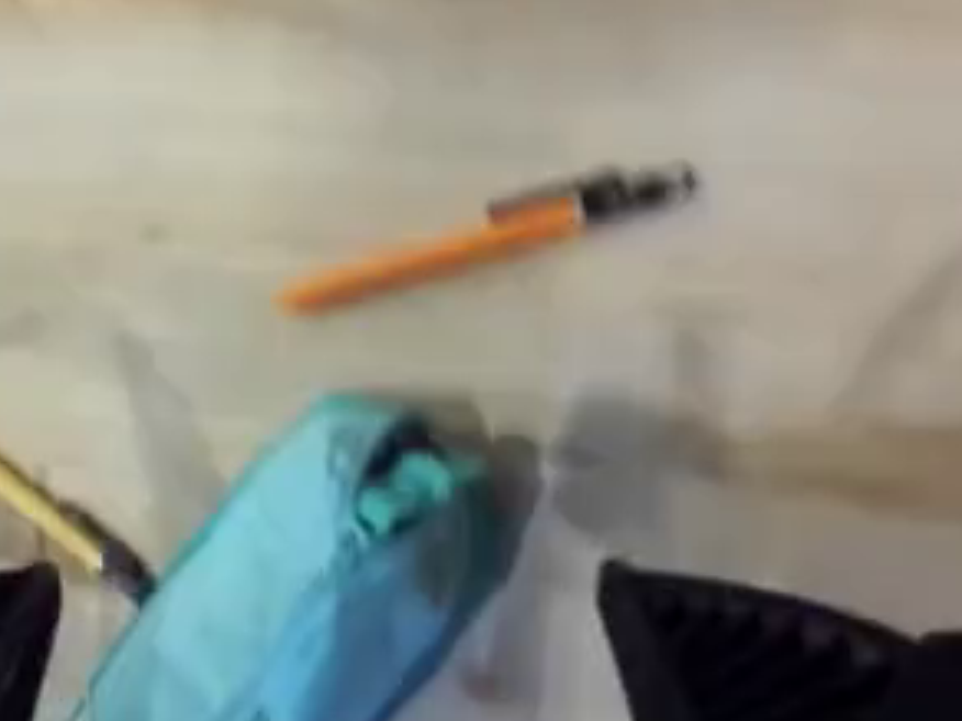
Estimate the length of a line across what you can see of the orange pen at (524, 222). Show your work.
Real size ~ 14.3 cm
Opposite edges: (277, 299), (690, 171)
Size in the image = sqrt((690 - 277)**2 + (299 - 171)**2) = 432 px
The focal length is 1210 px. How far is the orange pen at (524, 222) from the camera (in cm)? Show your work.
Depth = focal length * real size / size in the image = 1210 * 14.3 / 432 = 40.1 cm
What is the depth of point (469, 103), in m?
0.39
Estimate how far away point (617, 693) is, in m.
0.38
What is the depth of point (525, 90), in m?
0.38
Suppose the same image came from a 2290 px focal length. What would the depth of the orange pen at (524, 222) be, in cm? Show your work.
Depth = focal length * real size / size in the image = 2290 * 14.3 / 432 = 75.8 cm
